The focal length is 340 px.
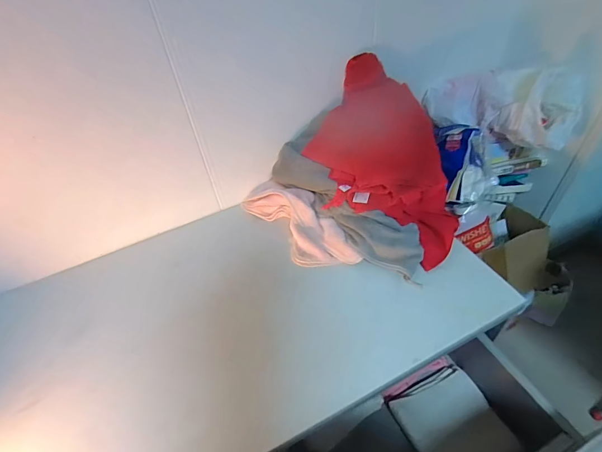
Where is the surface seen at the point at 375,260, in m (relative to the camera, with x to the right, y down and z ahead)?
(0.142, 0.066, 0.656)

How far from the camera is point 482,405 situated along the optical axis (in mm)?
699

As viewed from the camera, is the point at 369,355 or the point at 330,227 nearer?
the point at 369,355

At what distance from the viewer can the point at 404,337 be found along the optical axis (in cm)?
55.8

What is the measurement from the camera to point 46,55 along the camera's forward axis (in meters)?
0.487

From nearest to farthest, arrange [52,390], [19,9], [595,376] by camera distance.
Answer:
[19,9]
[52,390]
[595,376]

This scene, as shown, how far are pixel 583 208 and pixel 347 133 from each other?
86.4 cm

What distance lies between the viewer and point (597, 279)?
1.006 m

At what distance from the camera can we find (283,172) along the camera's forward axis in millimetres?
737

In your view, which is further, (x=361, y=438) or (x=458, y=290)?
(x=361, y=438)

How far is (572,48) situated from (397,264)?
0.583m

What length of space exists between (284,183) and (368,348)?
37.9cm

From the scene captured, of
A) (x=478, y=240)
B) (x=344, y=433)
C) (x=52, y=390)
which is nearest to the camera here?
(x=52, y=390)

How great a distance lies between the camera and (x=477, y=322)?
569 mm

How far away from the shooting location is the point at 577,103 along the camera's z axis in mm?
728

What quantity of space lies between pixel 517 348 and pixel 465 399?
44.1 cm

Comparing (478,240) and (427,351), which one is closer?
(427,351)

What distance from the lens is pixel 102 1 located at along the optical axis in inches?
21.40

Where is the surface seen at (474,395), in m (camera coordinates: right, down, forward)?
(0.357, 0.350, 0.709)

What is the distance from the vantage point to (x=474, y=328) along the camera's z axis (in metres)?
0.564

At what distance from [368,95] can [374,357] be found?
509 millimetres

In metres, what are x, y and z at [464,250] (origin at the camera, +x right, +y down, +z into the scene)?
(0.311, 0.047, 0.653)

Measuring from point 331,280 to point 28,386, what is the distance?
1.734 feet
